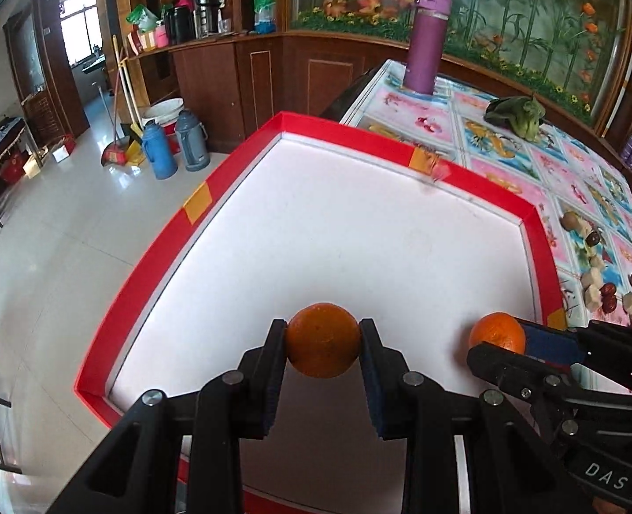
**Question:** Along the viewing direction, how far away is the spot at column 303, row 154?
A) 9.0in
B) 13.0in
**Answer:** A) 9.0in

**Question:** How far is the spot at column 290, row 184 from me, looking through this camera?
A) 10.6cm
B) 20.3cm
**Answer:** B) 20.3cm

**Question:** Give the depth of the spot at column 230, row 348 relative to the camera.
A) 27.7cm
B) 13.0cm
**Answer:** B) 13.0cm

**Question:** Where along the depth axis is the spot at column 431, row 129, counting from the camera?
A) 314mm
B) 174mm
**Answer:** A) 314mm

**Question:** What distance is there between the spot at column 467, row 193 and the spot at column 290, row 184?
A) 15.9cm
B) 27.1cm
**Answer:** A) 15.9cm

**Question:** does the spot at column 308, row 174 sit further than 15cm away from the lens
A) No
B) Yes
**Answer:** B) Yes

